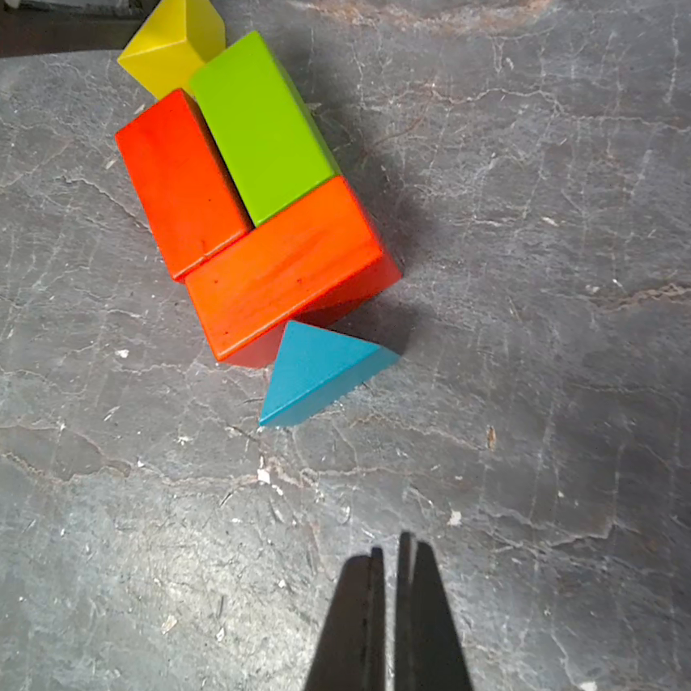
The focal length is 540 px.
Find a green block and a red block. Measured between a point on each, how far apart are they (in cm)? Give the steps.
Green block: at (280, 162), depth ≈ 17.4 cm
Red block: at (193, 209), depth ≈ 17.8 cm
Offset in the image plane ≈ 3.2 cm
Depth offset = 17.8 - 17.4 = 0.4 cm
Straight-line distance = sqrt(offset in the image plane^2 + depth offset^2) = sqrt(3.2^2 + 0.4^2) = 3.2 cm
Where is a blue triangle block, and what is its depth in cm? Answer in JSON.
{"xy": [323, 364], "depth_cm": 15.7}
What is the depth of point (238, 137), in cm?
18.0
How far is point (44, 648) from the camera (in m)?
0.190
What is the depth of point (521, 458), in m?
0.166
